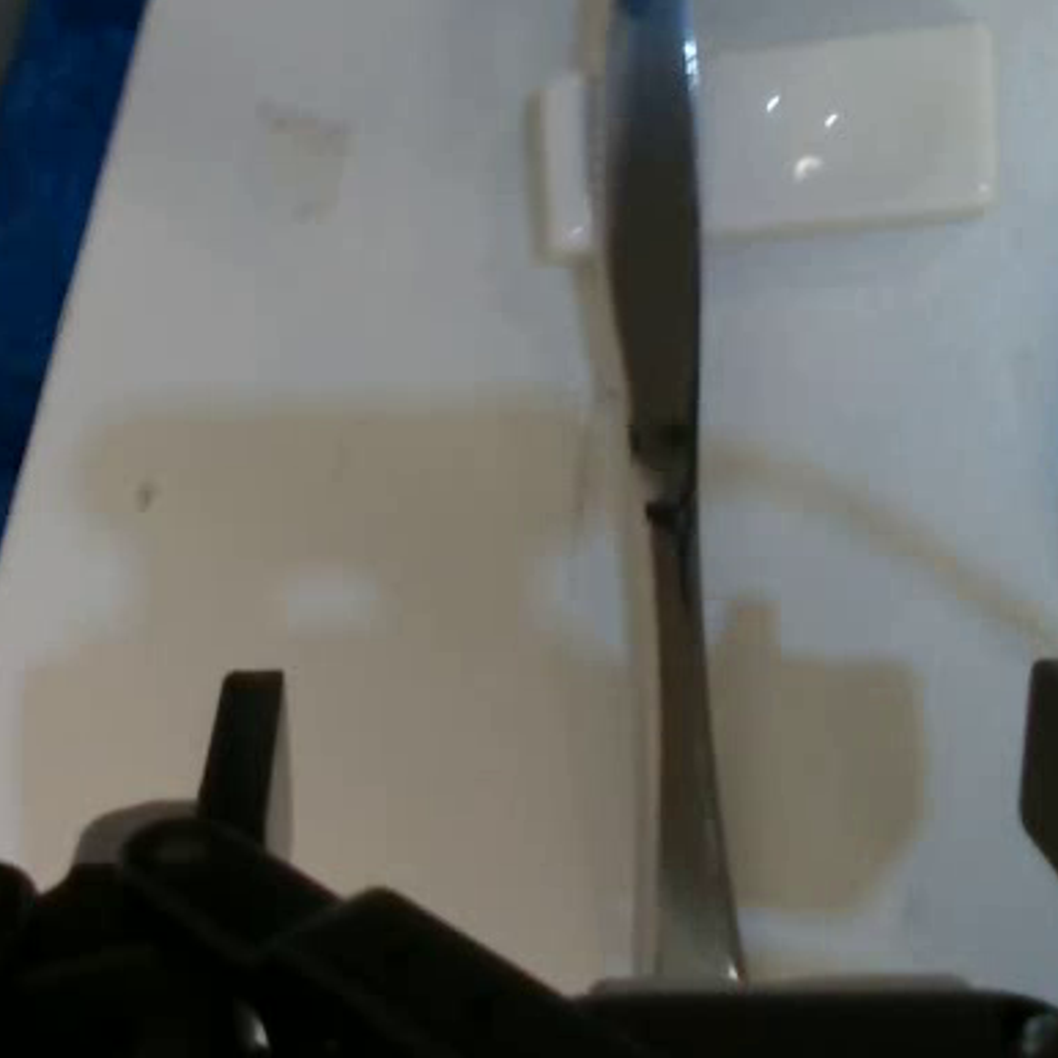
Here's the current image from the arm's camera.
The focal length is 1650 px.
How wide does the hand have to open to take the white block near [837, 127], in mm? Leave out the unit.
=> 31
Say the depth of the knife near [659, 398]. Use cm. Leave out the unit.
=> 28.6
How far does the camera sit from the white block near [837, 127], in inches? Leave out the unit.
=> 10.9
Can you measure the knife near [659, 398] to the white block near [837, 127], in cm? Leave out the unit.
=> 5.4
